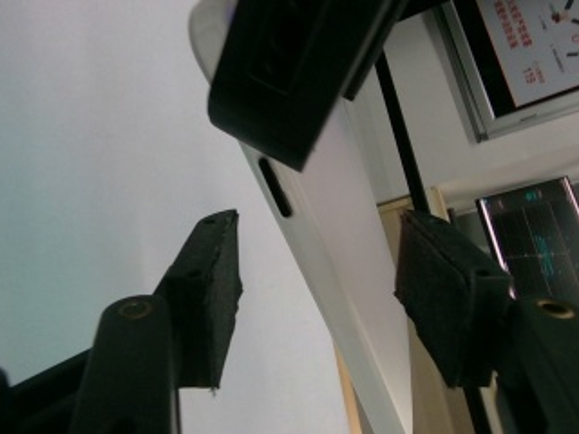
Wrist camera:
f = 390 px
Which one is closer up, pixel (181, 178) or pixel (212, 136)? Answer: Pixel (181, 178).
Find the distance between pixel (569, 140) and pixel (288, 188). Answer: Roughly 1492mm.
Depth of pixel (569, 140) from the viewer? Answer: Roughly 1260mm.
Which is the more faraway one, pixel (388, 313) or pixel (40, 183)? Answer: Pixel (40, 183).
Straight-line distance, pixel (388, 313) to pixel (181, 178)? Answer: Roughly 186mm.
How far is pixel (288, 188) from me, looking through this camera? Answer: Roughly 94mm.
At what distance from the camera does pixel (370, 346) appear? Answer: Roughly 115mm.
